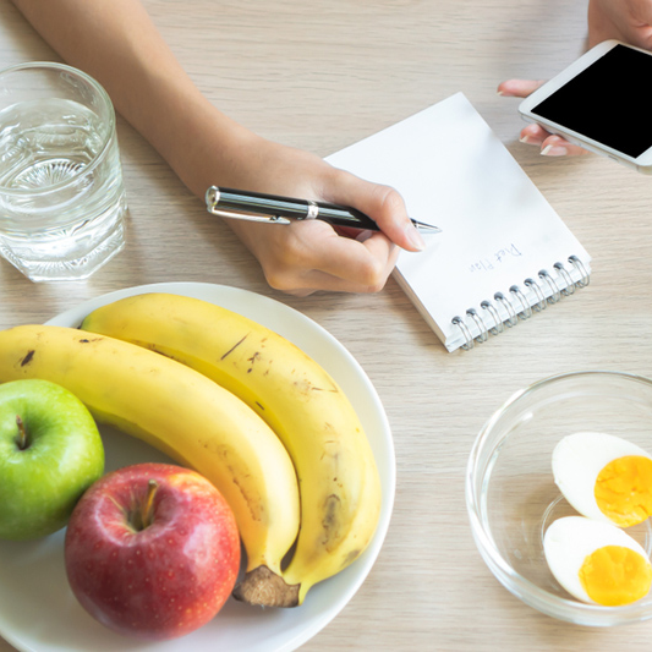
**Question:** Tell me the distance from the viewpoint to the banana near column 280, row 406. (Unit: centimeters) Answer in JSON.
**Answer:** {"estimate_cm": 52.1}

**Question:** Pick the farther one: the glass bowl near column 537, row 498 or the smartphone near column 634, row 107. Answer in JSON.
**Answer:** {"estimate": "smartphone"}

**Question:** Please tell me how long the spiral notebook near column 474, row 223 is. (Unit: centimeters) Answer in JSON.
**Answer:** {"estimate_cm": 13.9}

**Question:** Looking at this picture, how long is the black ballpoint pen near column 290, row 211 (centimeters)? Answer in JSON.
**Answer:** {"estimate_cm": 12.5}

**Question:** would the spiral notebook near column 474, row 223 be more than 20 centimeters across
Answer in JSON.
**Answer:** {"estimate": false}

